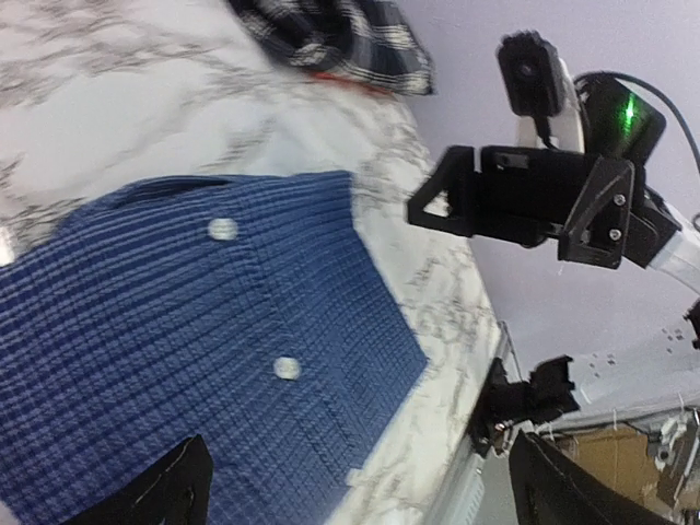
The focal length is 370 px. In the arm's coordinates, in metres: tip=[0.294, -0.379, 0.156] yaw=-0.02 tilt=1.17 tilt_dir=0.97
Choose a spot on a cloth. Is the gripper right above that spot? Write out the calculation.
Cloth: pixel (147, 328)
Going straight down, the gripper lands at: (195, 443)
Offset right in the image ≈ -0.030 m
Offset up in the image ≈ 0.050 m
Image right, in the arm's axes = (cos(yaw), sin(yaw)) = (cos(-0.02), sin(-0.02)) = (1.000, -0.020)
Image up, in the arm's axes = (-sin(yaw), cos(yaw)) = (0.020, 1.000)
Move = offset right × image right + offset up × image up = -0.030 × (1.000, -0.020) + 0.050 × (0.020, 1.000) = (-0.029, 0.051) m
Target = tip + move = (0.294, -0.379) + (-0.029, 0.051) = (0.265, -0.328) m
Distance to move = √((-0.029)² + 0.051²) = 0.059 m
Lined up (within 0.02 m)? 0.059 ≥ 0.02, so no
